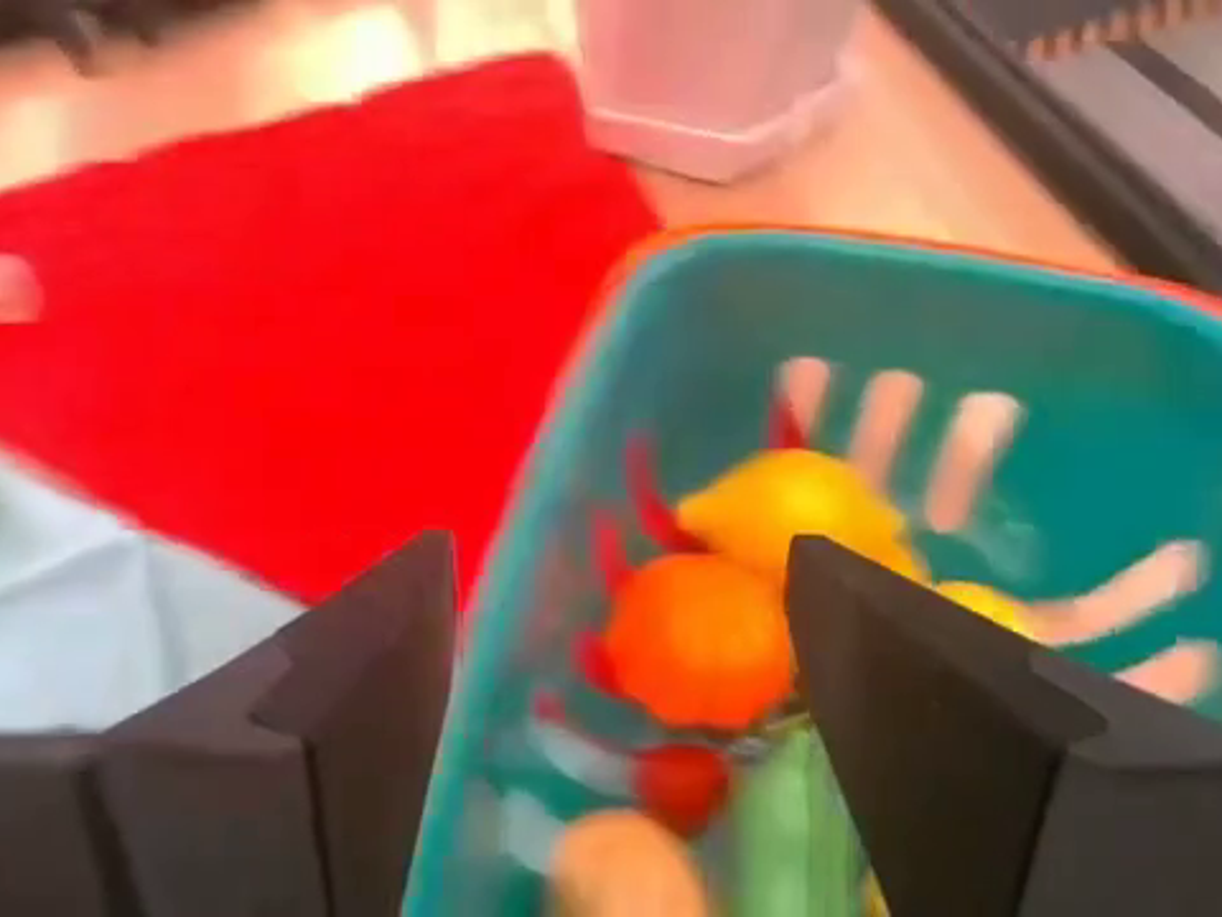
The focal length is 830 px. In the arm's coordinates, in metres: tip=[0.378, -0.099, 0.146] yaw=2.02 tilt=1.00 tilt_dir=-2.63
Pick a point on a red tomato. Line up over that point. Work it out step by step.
Red tomato: at (683, 775)
Going straight down, the gripper lands at: (632, 820)
Error right in the image ≈ 0.015 m
Error up in the image ≈ 0.016 m
Image right, in the arm's axes = (cos(yaw), sin(yaw)) = (cos(2.02), sin(2.02)) = (-0.434, 0.901)
Image up, in the arm's axes = (-sin(yaw), cos(yaw)) = (-0.901, -0.434)
Move = error right × image right + error up × image up = 0.015 × (-0.434, 0.901) + 0.016 × (-0.901, -0.434) = (-0.021, 0.007) m
Goal = tip + move = (0.378, -0.099) + (-0.021, 0.007) = (0.357, -0.092) m
Length of the move = √((-0.021)² + 0.007²) = 0.022 m
Lined up before moving (within 0.02 m)? 0.022 ≥ 0.02, so no
